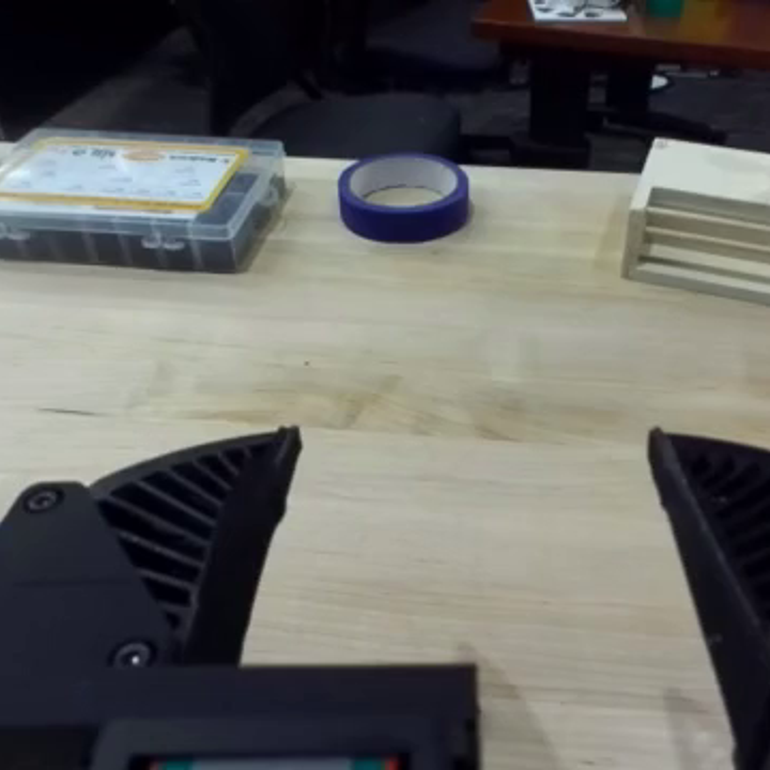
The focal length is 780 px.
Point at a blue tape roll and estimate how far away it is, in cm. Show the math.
Position in the image: (422, 223)
Opposite edges: (341, 198), (467, 198)
Apparent span = 467 − 341 = 126 px
Actual span ≈ 8.9 cm
Depth = focal length × actual span ÷ apparent span = 780 × 8.9 ÷ 126 = 55.1 cm
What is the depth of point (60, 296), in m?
0.49
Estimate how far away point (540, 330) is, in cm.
47.7
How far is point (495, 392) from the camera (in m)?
0.43
